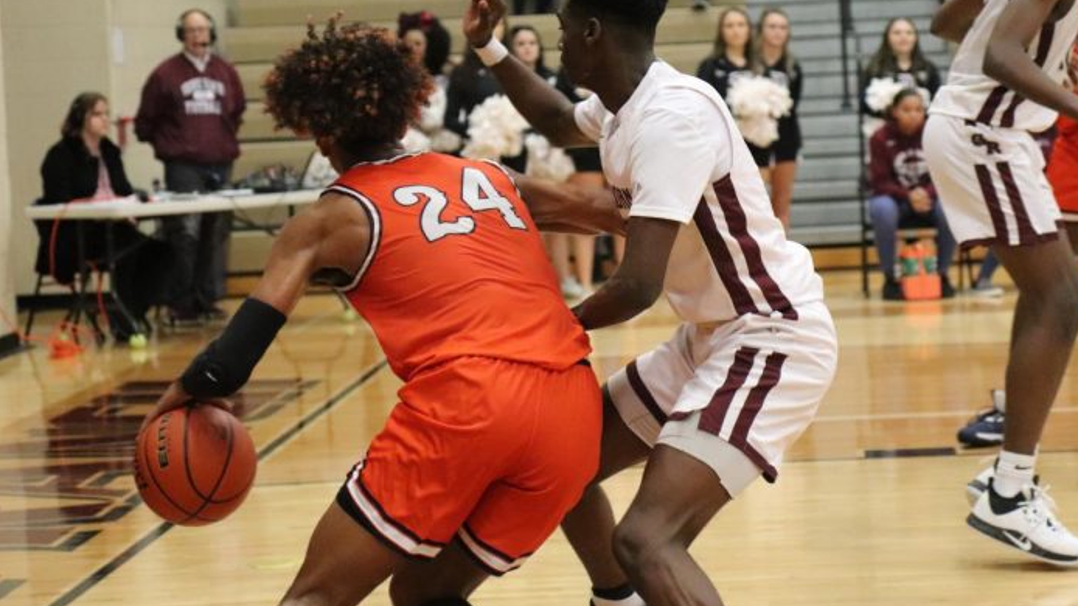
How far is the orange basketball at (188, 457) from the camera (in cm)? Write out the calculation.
Edge pixels: (133, 464), (257, 464)
Actual span ≈ 22.3 cm
Span in the image = 257 - 133 = 124 px
Focal length ≈ 1830 px
Depth = focal length · actual span / span in the image = 1830 · 22.3 / 124 = 329.1 cm
